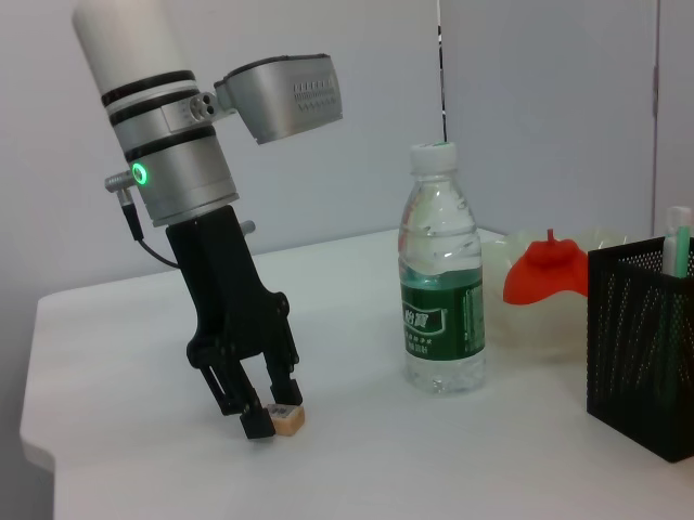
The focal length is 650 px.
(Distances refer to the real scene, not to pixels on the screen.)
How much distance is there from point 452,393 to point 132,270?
56.2 cm

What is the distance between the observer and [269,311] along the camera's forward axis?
1.377ft

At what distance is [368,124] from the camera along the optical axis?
3.165ft

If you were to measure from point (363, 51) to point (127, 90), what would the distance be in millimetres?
624

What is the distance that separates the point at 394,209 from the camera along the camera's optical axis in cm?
101.3

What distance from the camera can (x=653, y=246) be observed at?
1.376 feet

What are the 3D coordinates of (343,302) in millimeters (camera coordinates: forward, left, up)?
(698, 12, -44)

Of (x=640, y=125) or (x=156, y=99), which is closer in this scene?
(x=156, y=99)

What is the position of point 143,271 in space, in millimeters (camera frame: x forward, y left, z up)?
(896, 286, -13)

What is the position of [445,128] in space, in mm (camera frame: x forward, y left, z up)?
(1013, -140, 206)

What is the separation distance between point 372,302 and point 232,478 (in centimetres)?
31.8

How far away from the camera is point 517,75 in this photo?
0.83 meters

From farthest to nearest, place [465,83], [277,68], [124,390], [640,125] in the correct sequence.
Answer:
[465,83]
[640,125]
[124,390]
[277,68]

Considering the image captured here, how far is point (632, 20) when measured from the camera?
644mm

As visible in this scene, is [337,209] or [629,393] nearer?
[629,393]

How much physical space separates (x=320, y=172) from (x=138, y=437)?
0.56 metres

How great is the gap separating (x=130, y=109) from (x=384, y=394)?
262mm

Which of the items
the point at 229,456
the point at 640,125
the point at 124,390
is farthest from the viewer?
the point at 640,125

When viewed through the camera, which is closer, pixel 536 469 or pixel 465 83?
pixel 536 469

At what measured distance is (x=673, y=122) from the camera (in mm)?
621

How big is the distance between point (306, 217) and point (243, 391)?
1.880ft

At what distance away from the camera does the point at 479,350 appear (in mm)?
473

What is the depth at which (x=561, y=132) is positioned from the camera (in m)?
0.77
